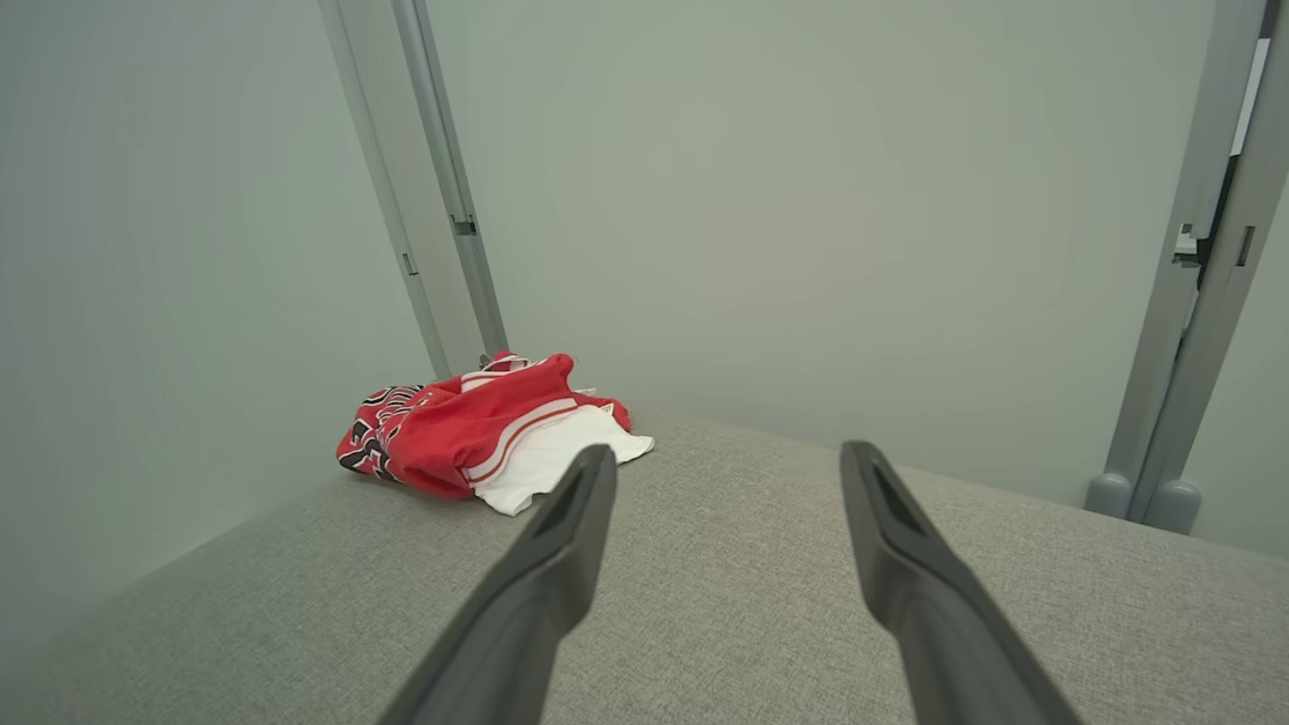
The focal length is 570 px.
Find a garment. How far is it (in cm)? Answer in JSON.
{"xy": [432, 437], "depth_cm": 36.4}
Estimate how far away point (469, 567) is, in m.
0.330
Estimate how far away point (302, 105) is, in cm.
67.5
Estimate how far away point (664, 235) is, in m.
0.717
